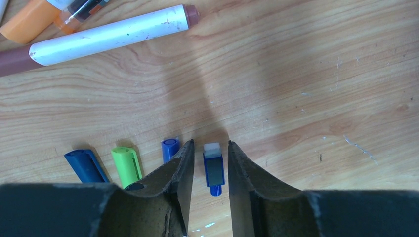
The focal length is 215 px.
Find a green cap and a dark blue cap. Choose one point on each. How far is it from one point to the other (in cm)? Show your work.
Green cap: pixel (126, 166), depth ≈ 14.2 cm
Dark blue cap: pixel (85, 165), depth ≈ 13.9 cm
Offset across the image ≈ 2.6 cm
Depth offset = 14.2 - 13.9 = 0.3 cm
Distance = √(offset across the image² + depth offset²) = √(2.6² + 0.3²) = 2.6 cm
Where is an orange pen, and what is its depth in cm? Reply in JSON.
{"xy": [27, 27], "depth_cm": 11.2}
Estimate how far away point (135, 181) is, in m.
0.15
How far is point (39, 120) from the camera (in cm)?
13.6
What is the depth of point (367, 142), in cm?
16.8
